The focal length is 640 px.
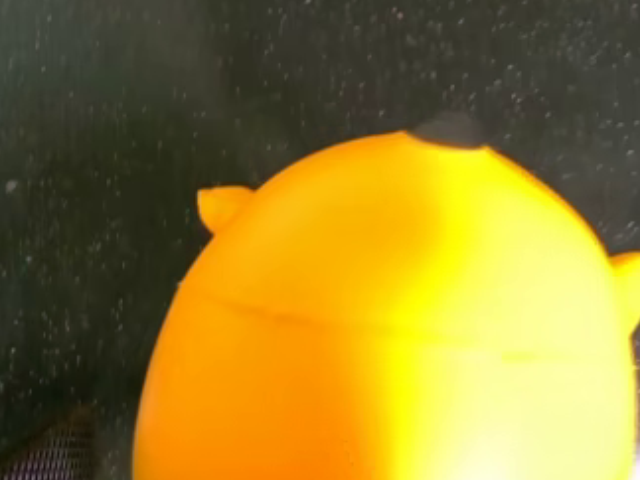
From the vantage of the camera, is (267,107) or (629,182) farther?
(267,107)

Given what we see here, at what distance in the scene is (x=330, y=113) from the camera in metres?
0.21

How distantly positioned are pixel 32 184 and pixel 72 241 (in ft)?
0.09

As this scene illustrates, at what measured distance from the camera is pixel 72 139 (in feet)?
0.75

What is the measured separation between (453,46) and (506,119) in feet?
0.10

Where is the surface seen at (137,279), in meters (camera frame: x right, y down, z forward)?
(-0.060, 0.013, 0.217)

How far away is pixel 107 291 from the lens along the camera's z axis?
0.22m

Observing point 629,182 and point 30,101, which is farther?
point 30,101

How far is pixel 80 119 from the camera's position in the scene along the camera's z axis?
0.23m

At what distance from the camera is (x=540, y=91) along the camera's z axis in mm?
199

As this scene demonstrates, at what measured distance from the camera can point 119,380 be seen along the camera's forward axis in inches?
8.39

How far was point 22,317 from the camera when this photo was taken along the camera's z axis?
0.731ft

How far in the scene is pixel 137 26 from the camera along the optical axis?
23.1cm

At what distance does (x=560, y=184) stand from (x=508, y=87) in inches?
1.39

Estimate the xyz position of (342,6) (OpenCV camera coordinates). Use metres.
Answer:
(0.008, -0.078, 0.217)

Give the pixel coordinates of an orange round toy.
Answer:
(396, 390)

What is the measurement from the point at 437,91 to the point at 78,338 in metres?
0.14

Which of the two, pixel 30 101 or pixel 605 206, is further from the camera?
pixel 30 101
